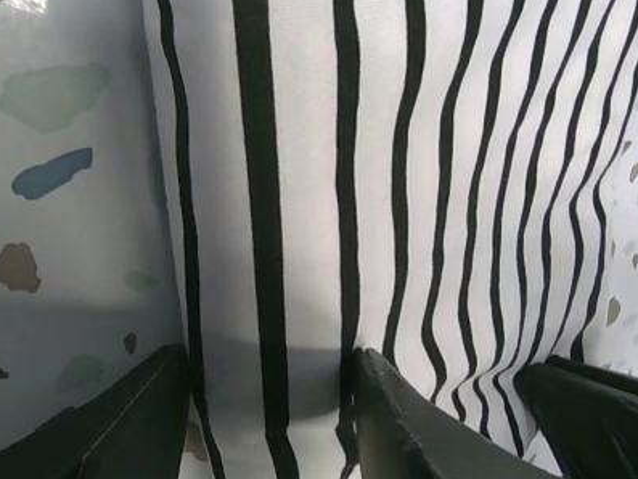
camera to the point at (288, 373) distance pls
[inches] ~5.5 inches
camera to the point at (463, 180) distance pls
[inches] ~7.0 inches
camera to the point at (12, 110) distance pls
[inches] ~4.3 inches
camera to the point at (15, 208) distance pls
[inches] ~4.5 inches
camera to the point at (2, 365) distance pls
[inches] ~4.8 inches
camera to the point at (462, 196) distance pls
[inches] ~7.1 inches
